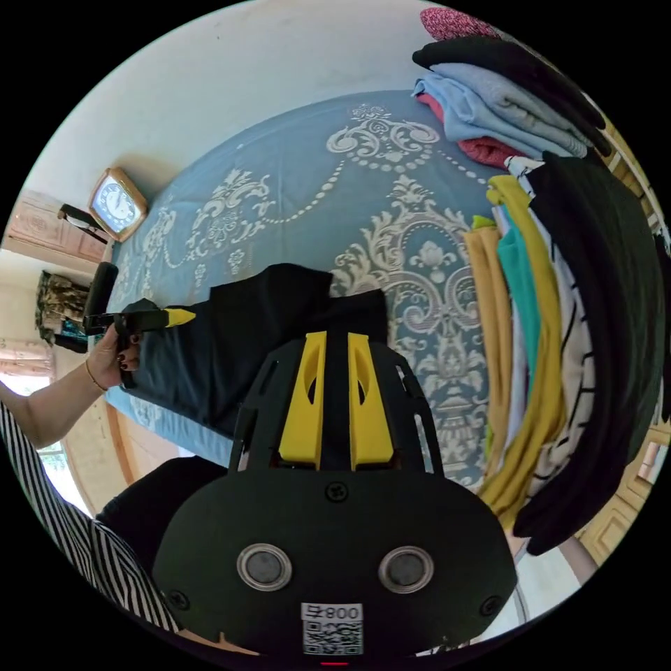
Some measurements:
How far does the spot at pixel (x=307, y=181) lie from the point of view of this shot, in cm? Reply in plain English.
From the viewpoint of this photo, the spot at pixel (x=307, y=181) is 29.3 cm away.

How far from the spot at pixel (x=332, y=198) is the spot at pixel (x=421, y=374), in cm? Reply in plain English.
From the spot at pixel (x=421, y=374) to the spot at pixel (x=332, y=198) it is 30.3 cm.

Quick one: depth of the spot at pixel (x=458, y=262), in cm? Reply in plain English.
Seen from the camera, the spot at pixel (x=458, y=262) lies at a depth of 21.6 cm.

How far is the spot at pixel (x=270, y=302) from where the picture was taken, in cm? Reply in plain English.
The depth of the spot at pixel (x=270, y=302) is 27.7 cm.

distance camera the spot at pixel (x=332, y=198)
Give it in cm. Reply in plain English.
The spot at pixel (x=332, y=198) has a depth from the camera of 27.5 cm.

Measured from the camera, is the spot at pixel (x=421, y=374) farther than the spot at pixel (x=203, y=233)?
no

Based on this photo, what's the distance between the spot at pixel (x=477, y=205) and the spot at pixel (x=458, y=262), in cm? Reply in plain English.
Taking depth into account, the spot at pixel (x=477, y=205) and the spot at pixel (x=458, y=262) are 11.9 cm apart.

